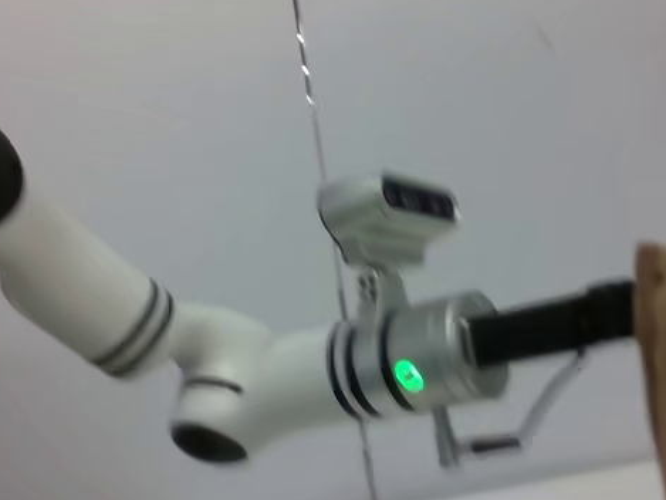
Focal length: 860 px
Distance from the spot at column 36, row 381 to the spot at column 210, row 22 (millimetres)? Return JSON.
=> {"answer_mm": 383}
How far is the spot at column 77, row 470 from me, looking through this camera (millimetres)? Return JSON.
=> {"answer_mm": 829}
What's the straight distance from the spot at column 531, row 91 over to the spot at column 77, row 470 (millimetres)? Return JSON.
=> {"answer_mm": 591}
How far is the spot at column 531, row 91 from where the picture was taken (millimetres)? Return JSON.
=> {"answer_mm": 900}
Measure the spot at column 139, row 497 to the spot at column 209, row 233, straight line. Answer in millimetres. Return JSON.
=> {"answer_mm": 263}
